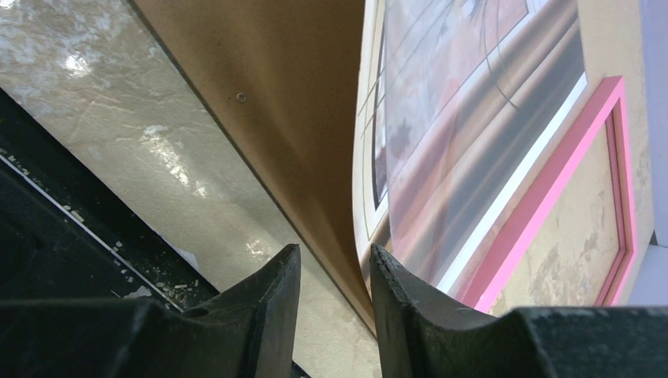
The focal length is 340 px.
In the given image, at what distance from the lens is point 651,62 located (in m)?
0.569

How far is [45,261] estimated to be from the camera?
0.413ft

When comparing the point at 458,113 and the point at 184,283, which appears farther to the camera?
the point at 458,113

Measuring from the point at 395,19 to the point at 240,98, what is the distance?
11.3 centimetres

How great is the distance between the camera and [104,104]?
5.10 inches

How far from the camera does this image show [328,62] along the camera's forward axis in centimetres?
18.3

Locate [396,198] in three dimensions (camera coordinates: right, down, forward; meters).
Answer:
(0.037, 0.003, 0.227)

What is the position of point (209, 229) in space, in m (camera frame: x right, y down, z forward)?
(-0.061, 0.017, 0.159)

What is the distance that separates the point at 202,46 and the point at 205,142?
0.135ft

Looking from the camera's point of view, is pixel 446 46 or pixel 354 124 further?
pixel 446 46

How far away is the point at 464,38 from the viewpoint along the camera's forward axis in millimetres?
255

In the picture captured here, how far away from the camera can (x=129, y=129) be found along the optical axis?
0.444ft

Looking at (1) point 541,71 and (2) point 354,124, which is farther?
(1) point 541,71

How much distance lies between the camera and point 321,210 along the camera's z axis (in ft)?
0.631

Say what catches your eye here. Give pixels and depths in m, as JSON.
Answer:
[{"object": "brown backing board", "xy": [276, 94], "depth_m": 0.168}]

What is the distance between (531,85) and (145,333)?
1.228 feet

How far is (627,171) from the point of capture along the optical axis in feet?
1.663

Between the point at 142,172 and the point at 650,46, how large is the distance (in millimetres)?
760
